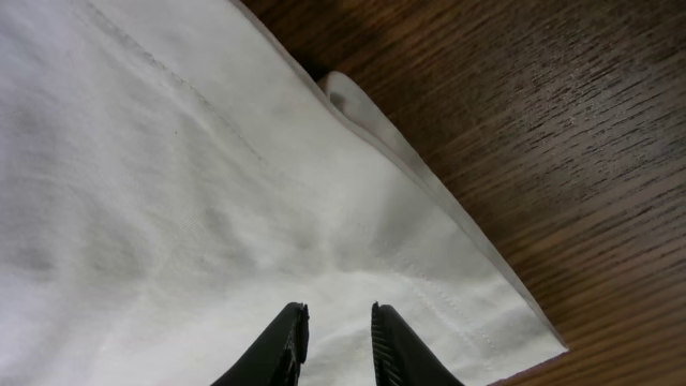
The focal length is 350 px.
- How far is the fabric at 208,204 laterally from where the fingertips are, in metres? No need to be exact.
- 0.04 m to the left, approximately.
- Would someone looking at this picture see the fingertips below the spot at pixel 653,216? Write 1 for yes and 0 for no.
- 1.
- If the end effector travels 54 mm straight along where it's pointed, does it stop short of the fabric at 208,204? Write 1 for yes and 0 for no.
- 0
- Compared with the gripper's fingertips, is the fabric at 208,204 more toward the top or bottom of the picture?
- The fabric at 208,204 is closer to the top edge than the gripper's fingertips.
